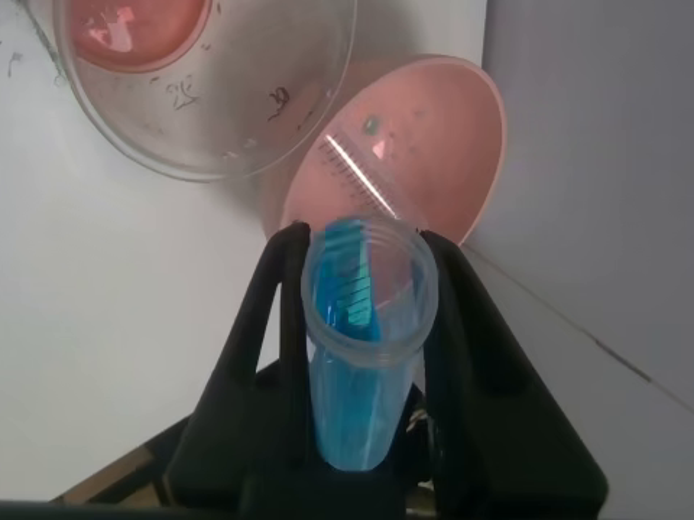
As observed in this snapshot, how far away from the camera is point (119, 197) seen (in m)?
0.233

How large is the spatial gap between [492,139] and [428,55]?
0.085 metres

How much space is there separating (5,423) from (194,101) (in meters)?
0.223

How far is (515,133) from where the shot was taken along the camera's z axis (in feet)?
1.151

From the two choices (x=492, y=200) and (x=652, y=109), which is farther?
(x=492, y=200)

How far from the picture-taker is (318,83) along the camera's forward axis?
0.837 feet

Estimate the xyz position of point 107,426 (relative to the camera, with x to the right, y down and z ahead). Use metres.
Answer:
(-0.169, 0.118, 0.319)

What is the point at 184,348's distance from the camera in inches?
12.62

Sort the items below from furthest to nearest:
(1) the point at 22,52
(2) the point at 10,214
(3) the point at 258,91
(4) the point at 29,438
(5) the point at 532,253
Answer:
1. (5) the point at 532,253
2. (4) the point at 29,438
3. (3) the point at 258,91
4. (2) the point at 10,214
5. (1) the point at 22,52

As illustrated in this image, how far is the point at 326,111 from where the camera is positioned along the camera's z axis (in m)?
0.203

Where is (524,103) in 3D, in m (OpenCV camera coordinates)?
(0.121, -0.108, 0.330)

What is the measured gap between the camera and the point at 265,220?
9.55 inches

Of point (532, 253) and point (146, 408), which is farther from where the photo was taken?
point (532, 253)

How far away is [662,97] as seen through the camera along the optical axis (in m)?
0.252

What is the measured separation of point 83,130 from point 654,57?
0.923 ft

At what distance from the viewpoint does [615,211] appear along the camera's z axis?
313 mm

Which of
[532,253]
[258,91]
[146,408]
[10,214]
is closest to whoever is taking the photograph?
[10,214]

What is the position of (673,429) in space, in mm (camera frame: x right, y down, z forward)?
(244, 128, 362)

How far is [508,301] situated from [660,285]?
153 mm

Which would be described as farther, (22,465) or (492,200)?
(492,200)

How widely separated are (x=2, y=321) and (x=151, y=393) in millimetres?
121

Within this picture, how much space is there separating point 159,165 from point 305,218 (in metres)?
0.102

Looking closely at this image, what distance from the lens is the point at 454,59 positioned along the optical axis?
8.57 inches
